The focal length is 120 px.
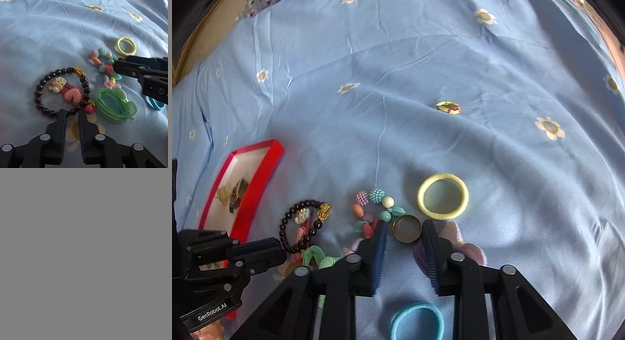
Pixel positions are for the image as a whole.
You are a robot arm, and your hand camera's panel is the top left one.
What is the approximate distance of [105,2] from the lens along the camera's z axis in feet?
0.945

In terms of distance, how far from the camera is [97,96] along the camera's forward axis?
0.142 metres

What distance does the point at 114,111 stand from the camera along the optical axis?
142mm

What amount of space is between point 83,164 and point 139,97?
0.113 m

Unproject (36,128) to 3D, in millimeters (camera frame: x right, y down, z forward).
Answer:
(-48, 46, 116)

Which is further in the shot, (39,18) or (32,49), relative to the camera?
(39,18)

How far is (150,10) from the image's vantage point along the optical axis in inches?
15.48

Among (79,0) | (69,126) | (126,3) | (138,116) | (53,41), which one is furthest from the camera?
(126,3)

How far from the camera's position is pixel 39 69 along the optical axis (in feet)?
0.483

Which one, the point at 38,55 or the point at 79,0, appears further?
the point at 79,0

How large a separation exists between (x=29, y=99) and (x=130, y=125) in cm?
12.3

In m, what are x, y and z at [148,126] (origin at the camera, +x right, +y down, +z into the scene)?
(0.087, 0.056, 0.144)

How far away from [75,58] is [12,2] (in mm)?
193

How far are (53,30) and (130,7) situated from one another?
1.046 ft

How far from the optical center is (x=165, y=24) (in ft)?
1.256

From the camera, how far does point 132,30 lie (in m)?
0.224

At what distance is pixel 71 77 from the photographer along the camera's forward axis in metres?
0.155

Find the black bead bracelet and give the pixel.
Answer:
[39, 92]
